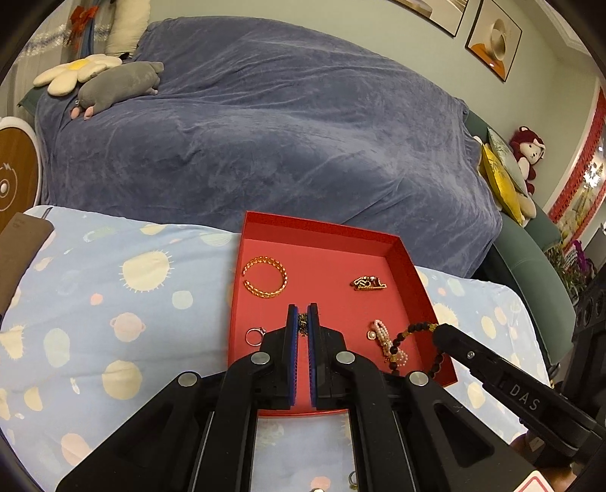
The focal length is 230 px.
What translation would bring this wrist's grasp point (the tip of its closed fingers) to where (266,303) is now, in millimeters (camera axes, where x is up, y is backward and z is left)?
(-22, -136, 44)

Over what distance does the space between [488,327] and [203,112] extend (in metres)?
1.038

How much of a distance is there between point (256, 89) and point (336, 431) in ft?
3.641

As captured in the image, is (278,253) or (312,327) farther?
(278,253)

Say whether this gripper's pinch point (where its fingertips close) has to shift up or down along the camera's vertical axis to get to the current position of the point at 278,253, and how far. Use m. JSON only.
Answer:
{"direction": "up", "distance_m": 0.036}

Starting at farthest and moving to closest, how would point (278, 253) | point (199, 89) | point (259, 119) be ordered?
point (199, 89), point (259, 119), point (278, 253)

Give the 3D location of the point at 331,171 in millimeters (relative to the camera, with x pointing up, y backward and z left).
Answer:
(256, -693, -84)

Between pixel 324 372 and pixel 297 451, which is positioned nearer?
pixel 324 372

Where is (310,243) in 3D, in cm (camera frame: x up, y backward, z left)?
(1.6, -34.7, -0.8)

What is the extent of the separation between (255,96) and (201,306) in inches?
36.48

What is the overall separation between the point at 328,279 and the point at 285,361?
24.1 centimetres

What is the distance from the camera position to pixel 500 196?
3.076ft

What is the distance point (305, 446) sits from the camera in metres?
0.166

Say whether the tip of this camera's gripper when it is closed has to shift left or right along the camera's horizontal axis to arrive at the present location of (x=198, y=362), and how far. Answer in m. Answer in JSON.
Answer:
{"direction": "left", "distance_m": 0.103}

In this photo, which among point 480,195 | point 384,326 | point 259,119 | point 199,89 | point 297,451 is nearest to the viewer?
point 297,451

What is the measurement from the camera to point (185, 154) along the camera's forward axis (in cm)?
60.4

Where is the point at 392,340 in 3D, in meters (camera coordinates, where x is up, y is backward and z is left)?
(-0.111, -0.274, -0.113)

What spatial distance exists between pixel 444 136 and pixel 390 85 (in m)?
0.414

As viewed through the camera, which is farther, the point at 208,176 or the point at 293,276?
the point at 208,176

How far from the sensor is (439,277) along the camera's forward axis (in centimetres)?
40.5

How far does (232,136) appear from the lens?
0.617m

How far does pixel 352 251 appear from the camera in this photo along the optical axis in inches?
14.39

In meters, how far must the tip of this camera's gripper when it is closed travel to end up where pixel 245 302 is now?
0.147

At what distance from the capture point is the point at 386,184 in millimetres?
737

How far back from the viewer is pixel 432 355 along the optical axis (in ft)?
0.803

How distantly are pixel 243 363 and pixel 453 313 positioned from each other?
1.315ft

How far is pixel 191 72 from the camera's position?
0.786 meters
